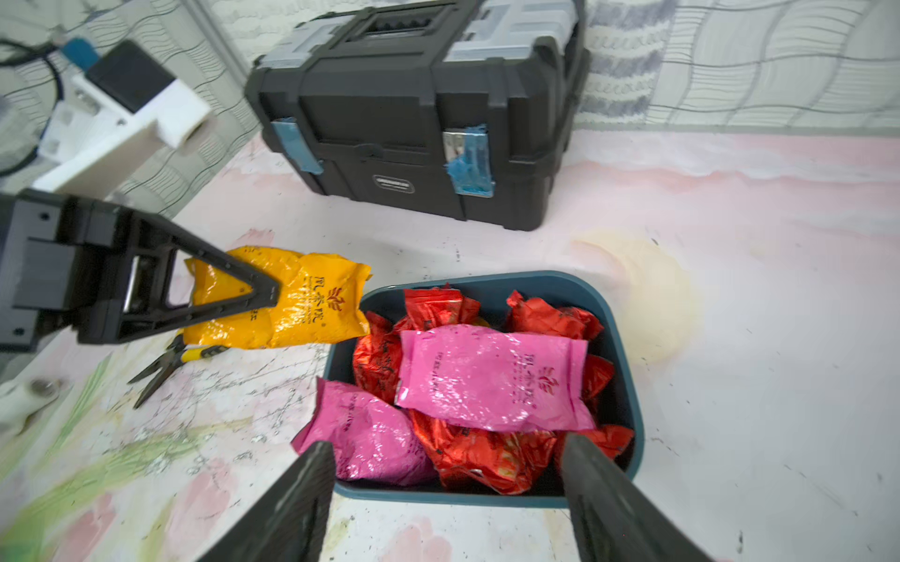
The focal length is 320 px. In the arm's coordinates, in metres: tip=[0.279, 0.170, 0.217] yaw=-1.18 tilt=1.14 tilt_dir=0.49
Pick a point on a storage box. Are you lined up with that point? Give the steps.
Storage box: pixel (486, 499)
Spot straight below the gripper: (492, 498)
Error right in the image ≈ -0.003 m
Error up in the image ≈ 0.000 m
Image right, in the arm's axes = (cos(yaw), sin(yaw)) = (cos(-1.18), sin(-1.18)) = (0.381, -0.925)
Image up, in the arm's axes = (-sin(yaw), cos(yaw)) = (0.925, 0.381)
Move = error right × image right + error up × image up = -0.003 × (0.381, -0.925) + 0.000 × (0.925, 0.381) = (-0.001, 0.003) m
Goal = tip + move = (0.279, 0.170) + (-0.001, 0.003) = (0.278, 0.173) m
Length of the move = √((-0.001)² + 0.003²) = 0.003 m
Lined up (within 0.02 m)? 0.003 < 0.02, so yes
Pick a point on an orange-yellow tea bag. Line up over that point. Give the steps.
Orange-yellow tea bag: pixel (312, 296)
Spot straight below the gripper: (492, 498)
Error right in the image ≈ -0.107 m
Error up in the image ≈ 0.103 m
Image right, in the arm's axes = (cos(yaw), sin(yaw)) = (cos(-1.18), sin(-1.18)) = (0.381, -0.925)
Image up, in the arm's axes = (-sin(yaw), cos(yaw)) = (0.925, 0.381)
Move = error right × image right + error up × image up = -0.107 × (0.381, -0.925) + 0.103 × (0.925, 0.381) = (0.055, 0.138) m
Goal = tip + move = (0.279, 0.170) + (0.055, 0.138) = (0.334, 0.308) m
Length of the move = √(0.055² + 0.138²) = 0.149 m
Already lined up (within 0.02 m)? 0.149 ≥ 0.02, so no
